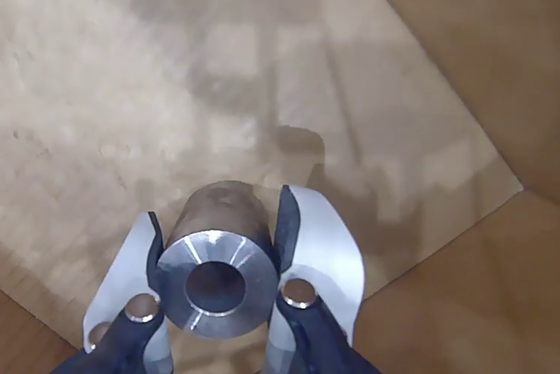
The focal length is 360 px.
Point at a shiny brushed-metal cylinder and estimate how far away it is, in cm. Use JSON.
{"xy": [216, 263], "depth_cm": 10.3}
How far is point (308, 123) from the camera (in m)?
0.143
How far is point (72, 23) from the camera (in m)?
0.139
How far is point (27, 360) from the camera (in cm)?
17.7
